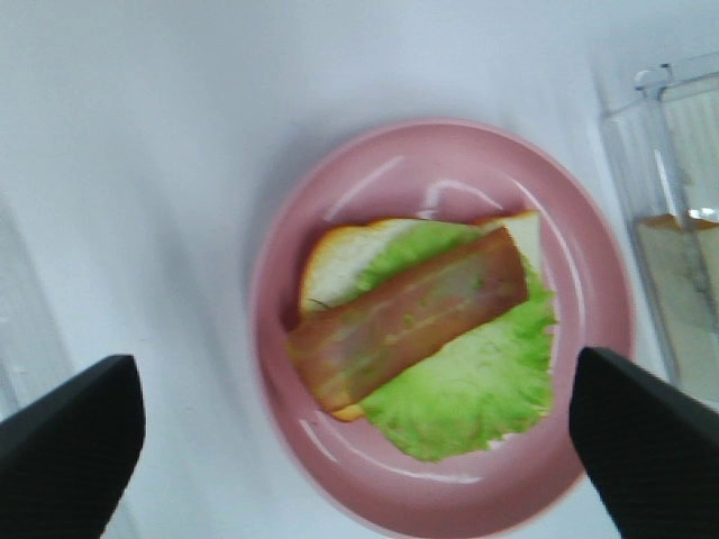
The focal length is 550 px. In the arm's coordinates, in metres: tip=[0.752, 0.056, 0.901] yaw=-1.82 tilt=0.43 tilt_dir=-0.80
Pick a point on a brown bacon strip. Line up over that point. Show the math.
Brown bacon strip: at (407, 314)
Where the gripper would land: (277, 308)
Error right in the image ~ 0.058 m
Error up in the image ~ -0.002 m
Image right, in the arm's axes = (cos(yaw), sin(yaw)) = (cos(-1.82), sin(-1.82)) = (-0.247, -0.969)
Image up, in the arm's axes = (-sin(yaw), cos(yaw)) = (0.969, -0.247)
Move = error right * image right + error up * image up = 0.058 * (-0.247, -0.969) + (-0.002) * (0.969, -0.247) = (-0.016, -0.056) m
New position = tip + move = (0.752, 0.056) + (-0.016, -0.056) = (0.736, 0.000) m
Length of the move = sqrt((-0.016)**2 + (-0.056)**2) = 0.058 m
Lined up before the move (within 0.02 m)? 0.058 >= 0.02, so no
